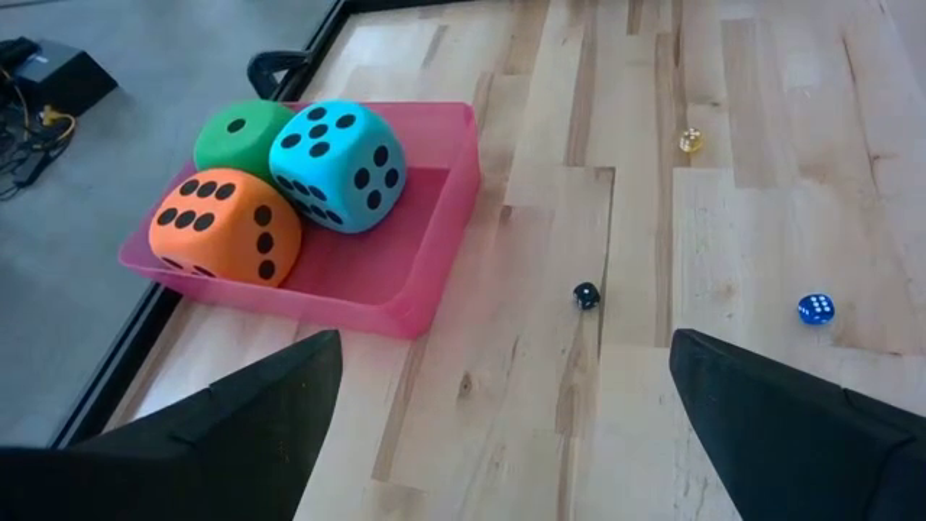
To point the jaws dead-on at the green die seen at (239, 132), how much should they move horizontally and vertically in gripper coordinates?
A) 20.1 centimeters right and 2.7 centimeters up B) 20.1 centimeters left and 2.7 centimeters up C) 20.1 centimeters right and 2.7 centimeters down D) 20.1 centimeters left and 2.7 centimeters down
B
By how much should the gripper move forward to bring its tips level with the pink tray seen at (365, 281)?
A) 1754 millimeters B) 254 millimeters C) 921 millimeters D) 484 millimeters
B
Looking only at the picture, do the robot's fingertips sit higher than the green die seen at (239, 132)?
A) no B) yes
A
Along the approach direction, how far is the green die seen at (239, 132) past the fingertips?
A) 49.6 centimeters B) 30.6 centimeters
B
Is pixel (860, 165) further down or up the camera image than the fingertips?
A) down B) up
B
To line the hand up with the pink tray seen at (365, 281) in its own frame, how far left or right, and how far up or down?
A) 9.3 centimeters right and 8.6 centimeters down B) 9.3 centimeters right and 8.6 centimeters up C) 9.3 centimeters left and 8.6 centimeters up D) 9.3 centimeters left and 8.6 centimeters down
D
